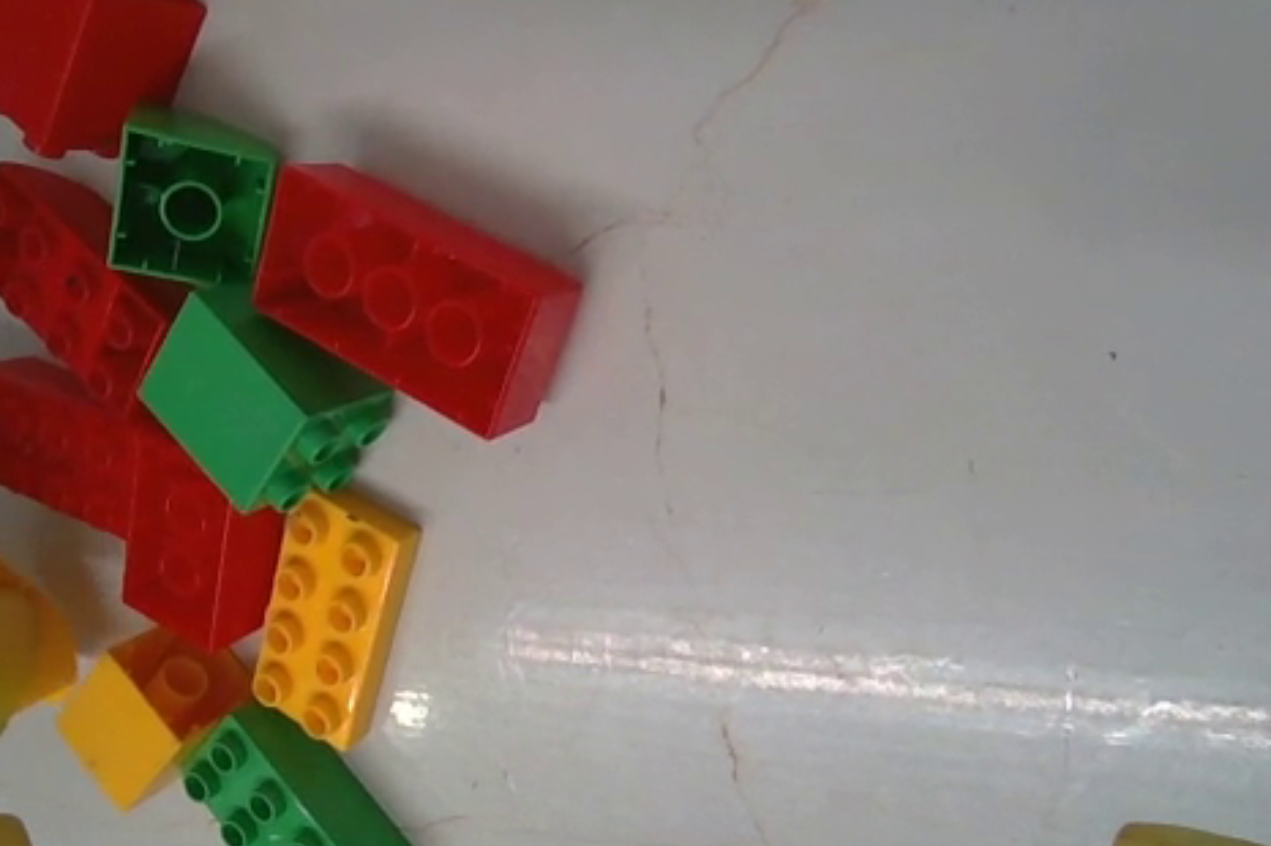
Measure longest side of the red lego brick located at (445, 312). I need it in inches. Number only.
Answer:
2.6
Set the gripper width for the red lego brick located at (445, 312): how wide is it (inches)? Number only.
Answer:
1.4
